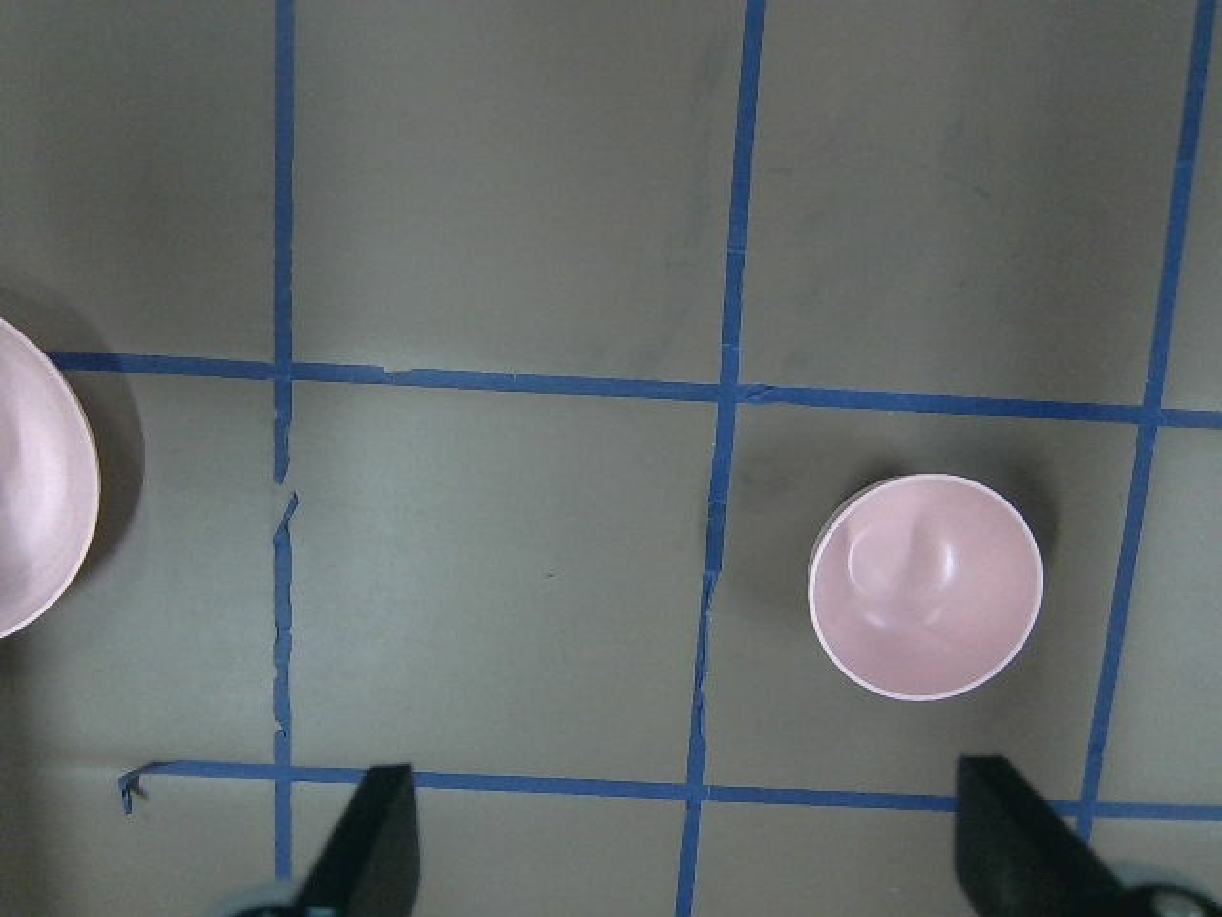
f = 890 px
The small deep pink bowl less wide than 6 cm?
(a) Yes (b) No

(b)

Find the depth of the small deep pink bowl.
(a) 49.4 cm (b) 72.5 cm

(a)

